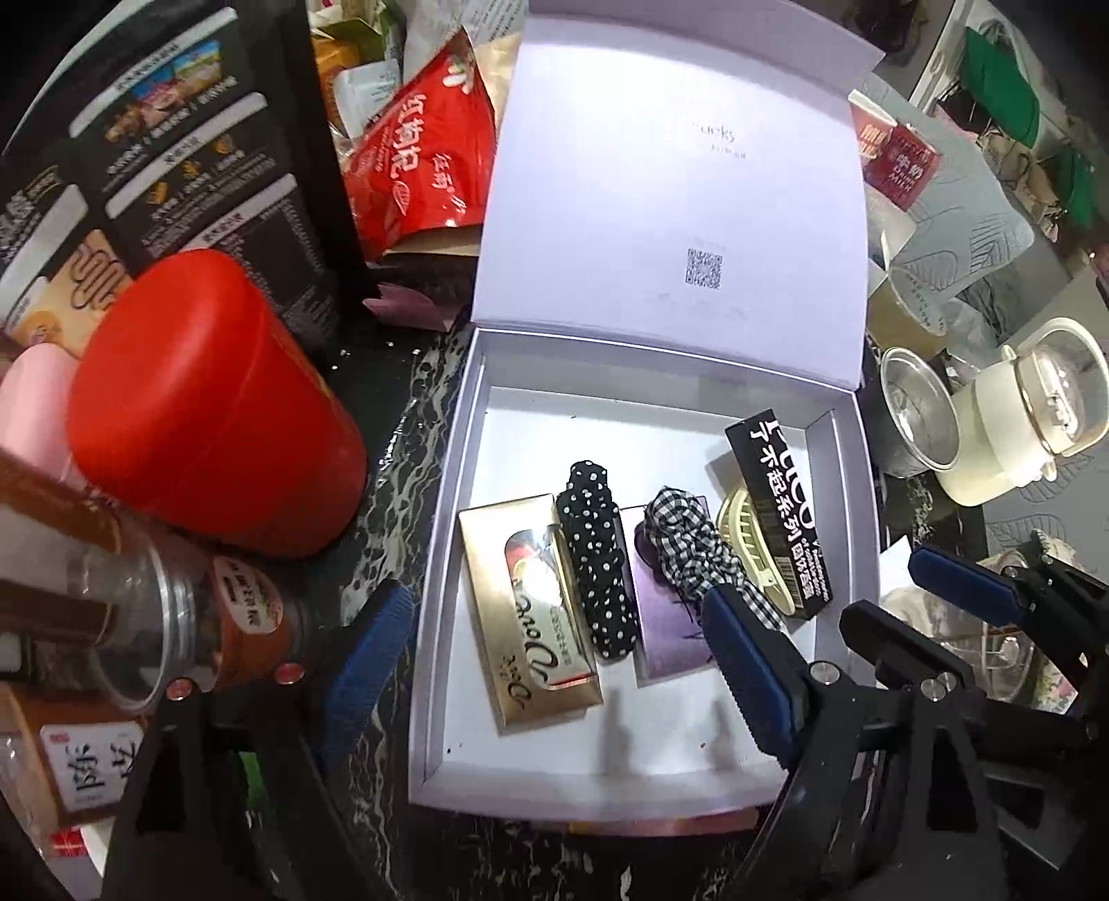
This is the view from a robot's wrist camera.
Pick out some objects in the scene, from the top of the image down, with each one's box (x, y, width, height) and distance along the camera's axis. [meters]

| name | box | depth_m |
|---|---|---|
| white cardboard box | [409, 0, 469, 821] | 0.187 |
| red snack bag | [344, 31, 152, 229] | 0.180 |
| black snack package | [726, 410, 106, 209] | 0.197 |
| black polka dot scrunchie | [557, 461, 81, 199] | 0.202 |
| black white checkered scrunchie | [644, 487, 140, 143] | 0.185 |
| gold chocolate box | [459, 495, 143, 232] | 0.167 |
| purple box | [620, 506, 93, 174] | 0.192 |

